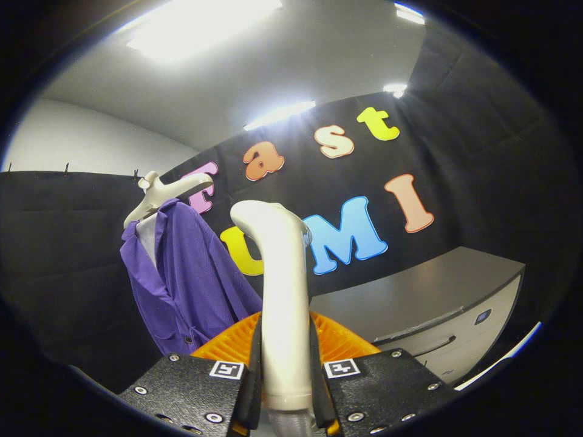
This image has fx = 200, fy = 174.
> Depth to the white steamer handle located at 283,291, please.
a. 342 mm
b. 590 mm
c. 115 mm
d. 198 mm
c
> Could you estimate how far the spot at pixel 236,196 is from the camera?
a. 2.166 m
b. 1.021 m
b
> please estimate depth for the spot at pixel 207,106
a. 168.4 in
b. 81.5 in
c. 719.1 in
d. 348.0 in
b
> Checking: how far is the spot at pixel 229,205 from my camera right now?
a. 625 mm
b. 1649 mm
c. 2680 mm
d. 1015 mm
d
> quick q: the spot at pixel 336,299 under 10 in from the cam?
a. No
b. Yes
a
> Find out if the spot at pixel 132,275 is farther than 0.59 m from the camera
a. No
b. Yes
a
